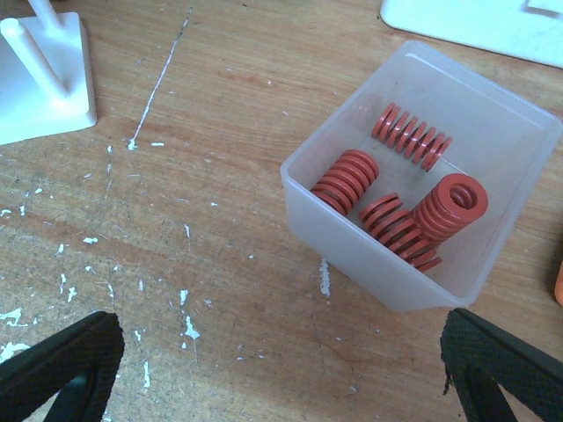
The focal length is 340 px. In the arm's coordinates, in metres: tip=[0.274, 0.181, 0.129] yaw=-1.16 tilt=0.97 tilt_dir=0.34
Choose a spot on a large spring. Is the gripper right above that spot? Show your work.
Large spring: pixel (405, 136)
Going straight down, the gripper lands at: (265, 360)
Offset right in the image ~ 0.097 m
Offset up in the image ~ 0.148 m
Image right, in the arm's axes = (cos(yaw), sin(yaw)) = (cos(-1.16), sin(-1.16)) = (0.399, -0.917)
Image up, in the arm's axes = (-sin(yaw), cos(yaw)) = (0.917, 0.399)
Move = offset right * image right + offset up * image up = 0.097 * (0.399, -0.917) + 0.148 * (0.917, 0.399) = (0.174, -0.030) m
Goal = tip + move = (0.274, 0.181) + (0.174, -0.030) = (0.448, 0.151) m
Distance to move = sqrt(0.174**2 + (-0.030)**2) = 0.177 m
Lined up (within 0.02 m)? 0.177 >= 0.02, so no
